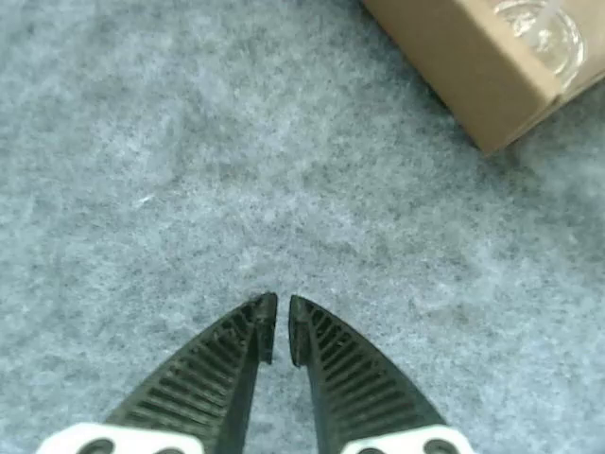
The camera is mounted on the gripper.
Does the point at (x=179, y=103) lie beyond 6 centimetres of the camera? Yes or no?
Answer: Yes.
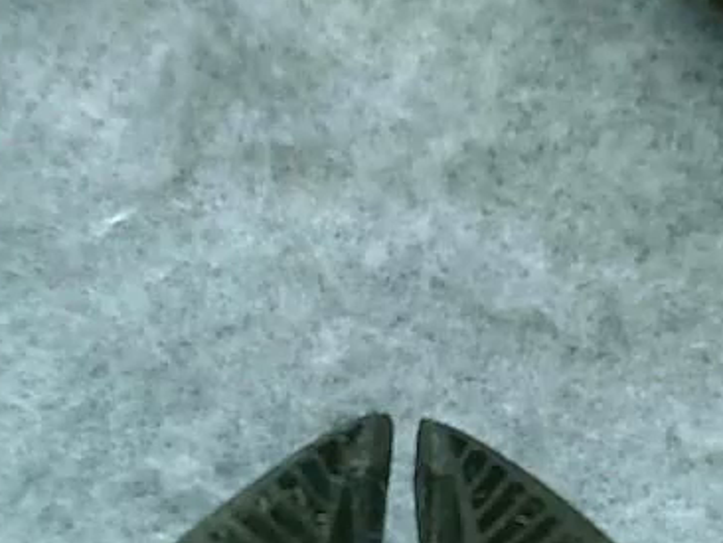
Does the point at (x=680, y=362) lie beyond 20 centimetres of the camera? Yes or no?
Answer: No.
